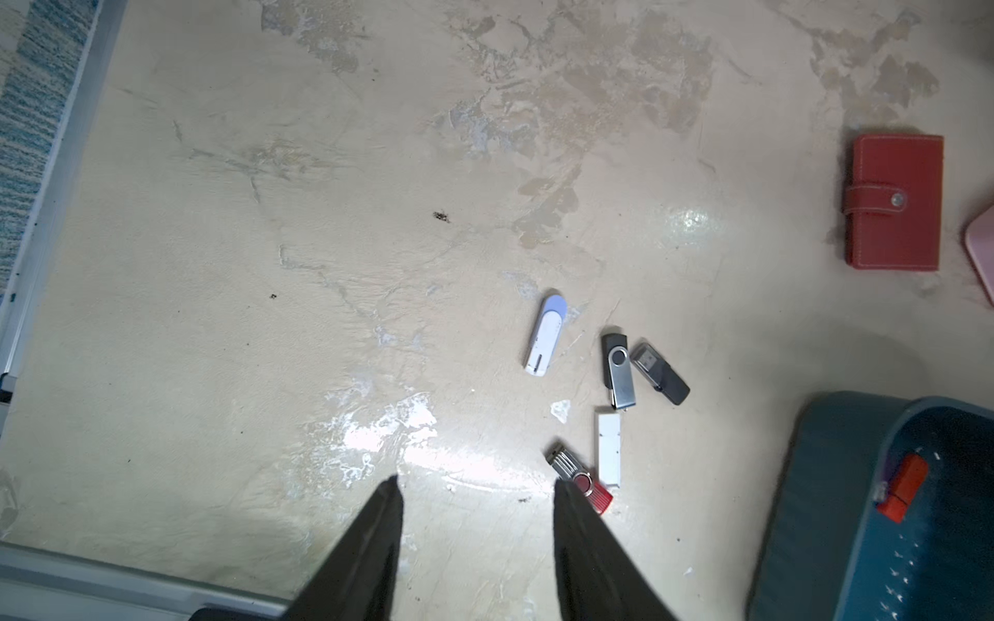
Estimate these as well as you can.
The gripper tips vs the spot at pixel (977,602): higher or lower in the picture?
In the picture, the gripper tips appear higher than the spot at pixel (977,602).
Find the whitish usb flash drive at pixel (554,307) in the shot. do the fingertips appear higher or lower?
The fingertips are lower in the shot.
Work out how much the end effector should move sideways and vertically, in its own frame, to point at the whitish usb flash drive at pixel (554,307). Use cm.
Move the gripper 5.1 centimetres to the right and 3.5 centimetres down.
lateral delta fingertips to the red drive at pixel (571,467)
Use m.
It comes to 0.065 metres to the right.
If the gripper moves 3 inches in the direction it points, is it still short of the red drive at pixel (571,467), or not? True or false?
true
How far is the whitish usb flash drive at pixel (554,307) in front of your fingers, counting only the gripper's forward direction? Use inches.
About 6.9 inches along the axis.
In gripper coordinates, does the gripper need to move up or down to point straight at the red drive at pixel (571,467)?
In gripper coordinates, pointing straight at the red drive at pixel (571,467) requires the gripper to move down.
